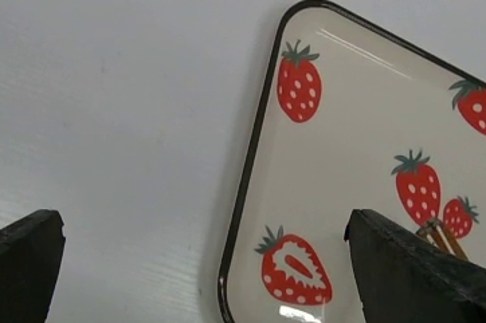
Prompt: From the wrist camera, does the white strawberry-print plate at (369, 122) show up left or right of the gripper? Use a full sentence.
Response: To grasp the white strawberry-print plate at (369, 122), the jaws have to slide right.

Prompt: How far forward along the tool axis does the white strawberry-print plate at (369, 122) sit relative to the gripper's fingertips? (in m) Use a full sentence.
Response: The along-axis distance from the fingertips to the white strawberry-print plate at (369, 122) works out to 0.201 m.

